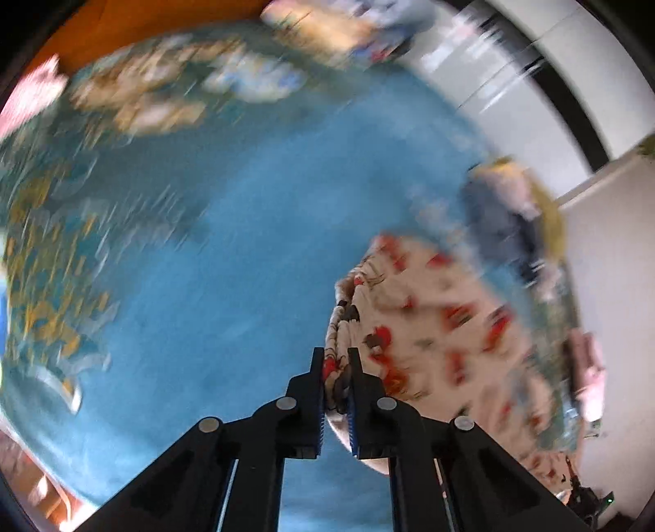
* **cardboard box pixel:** no cardboard box in this image
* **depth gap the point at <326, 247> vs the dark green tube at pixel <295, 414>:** no dark green tube visible
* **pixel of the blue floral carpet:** <229, 262>
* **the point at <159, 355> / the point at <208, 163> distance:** 19.9 centimetres
